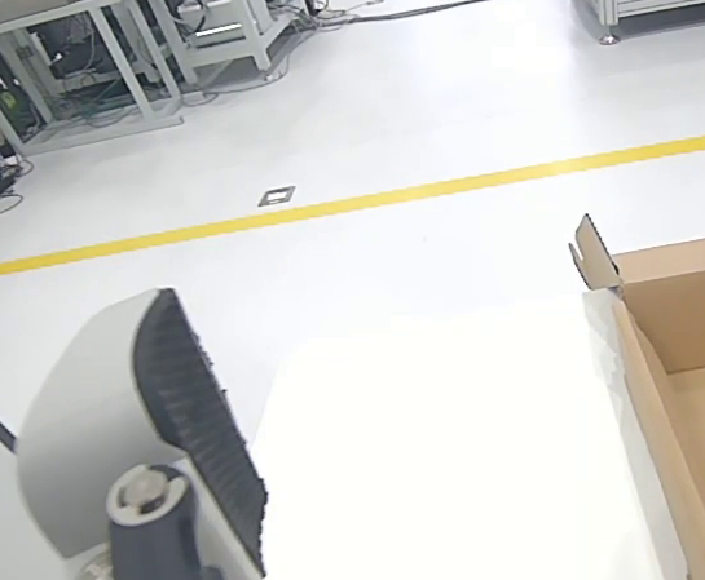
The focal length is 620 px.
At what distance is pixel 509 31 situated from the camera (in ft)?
10.404

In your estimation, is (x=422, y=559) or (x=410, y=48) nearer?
(x=422, y=559)

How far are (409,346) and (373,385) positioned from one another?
0.043 meters

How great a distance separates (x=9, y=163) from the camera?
11.419 ft

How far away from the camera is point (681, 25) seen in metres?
2.636

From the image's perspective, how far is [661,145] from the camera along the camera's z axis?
6.323ft

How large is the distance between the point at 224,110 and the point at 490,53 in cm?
136.5

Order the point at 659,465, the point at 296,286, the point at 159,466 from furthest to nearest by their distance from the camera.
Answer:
the point at 296,286, the point at 659,465, the point at 159,466

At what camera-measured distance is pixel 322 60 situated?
3571 mm

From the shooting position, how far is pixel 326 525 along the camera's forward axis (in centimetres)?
36.6

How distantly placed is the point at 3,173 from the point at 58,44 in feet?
3.357

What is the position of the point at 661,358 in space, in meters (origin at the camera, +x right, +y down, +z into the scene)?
(0.193, 0.043, 0.360)

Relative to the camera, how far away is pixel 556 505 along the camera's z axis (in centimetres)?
32.5

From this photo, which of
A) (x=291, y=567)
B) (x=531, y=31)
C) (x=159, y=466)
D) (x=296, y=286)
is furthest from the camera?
(x=531, y=31)

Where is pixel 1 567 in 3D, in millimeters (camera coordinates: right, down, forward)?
(-285, 228, 553)

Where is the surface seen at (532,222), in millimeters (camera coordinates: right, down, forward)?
(535, -206, 1820)

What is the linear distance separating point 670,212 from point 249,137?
1964 mm

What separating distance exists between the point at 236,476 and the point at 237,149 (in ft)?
9.560

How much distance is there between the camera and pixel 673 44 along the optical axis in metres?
2.498

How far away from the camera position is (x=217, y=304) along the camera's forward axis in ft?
6.540

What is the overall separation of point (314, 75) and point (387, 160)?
4.010ft

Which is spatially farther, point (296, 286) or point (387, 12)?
point (387, 12)

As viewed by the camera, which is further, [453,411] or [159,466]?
[453,411]
